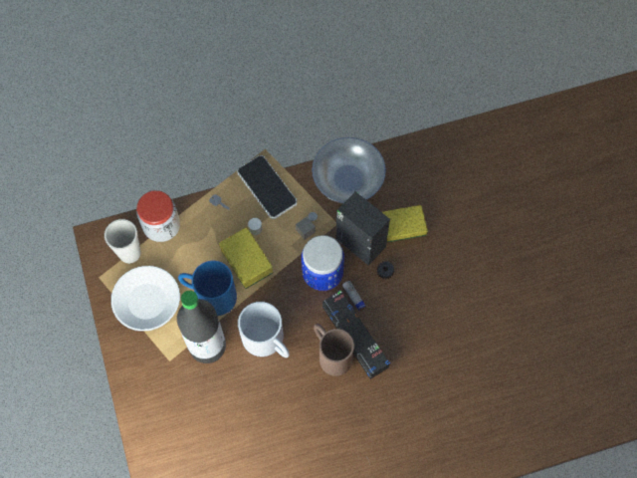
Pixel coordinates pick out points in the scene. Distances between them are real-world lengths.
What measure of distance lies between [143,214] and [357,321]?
19.29 inches

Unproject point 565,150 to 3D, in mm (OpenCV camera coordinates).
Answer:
(548, -195, 2234)

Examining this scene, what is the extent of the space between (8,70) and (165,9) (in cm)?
55.4

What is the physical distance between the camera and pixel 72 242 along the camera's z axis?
10.067 ft

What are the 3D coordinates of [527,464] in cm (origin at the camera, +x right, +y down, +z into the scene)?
(40.8, 44.2, 197.5)

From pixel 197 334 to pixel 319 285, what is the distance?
0.316 m

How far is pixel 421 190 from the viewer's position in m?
2.200

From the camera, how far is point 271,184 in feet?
7.208

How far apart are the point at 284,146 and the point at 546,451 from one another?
1.503 metres

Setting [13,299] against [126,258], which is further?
[13,299]

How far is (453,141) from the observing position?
224.5 centimetres

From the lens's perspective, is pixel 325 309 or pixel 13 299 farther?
pixel 13 299

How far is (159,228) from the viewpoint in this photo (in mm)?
2086

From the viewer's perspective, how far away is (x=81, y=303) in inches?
117.89

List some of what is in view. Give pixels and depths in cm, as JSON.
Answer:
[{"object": "jar", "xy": [158, 216], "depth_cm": 207.0}, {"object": "cup", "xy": [122, 238], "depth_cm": 212.5}]

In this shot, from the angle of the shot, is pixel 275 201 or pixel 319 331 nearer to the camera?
pixel 319 331

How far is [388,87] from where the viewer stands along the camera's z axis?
3266mm

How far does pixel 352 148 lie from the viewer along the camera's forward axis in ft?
7.271
